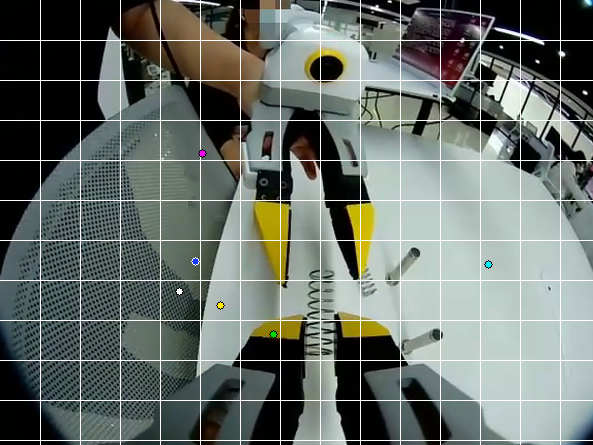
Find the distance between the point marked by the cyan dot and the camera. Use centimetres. ~24 centimetres
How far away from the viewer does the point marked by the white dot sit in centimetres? ~20 centimetres
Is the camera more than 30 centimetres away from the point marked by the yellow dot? no
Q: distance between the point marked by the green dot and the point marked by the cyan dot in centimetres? ~34 centimetres
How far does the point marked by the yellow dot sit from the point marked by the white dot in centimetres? ~5 centimetres
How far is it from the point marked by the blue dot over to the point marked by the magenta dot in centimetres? ~14 centimetres
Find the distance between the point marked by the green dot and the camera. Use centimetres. ~9 centimetres
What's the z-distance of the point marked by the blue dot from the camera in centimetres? ~23 centimetres
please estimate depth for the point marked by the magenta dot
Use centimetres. ~26 centimetres
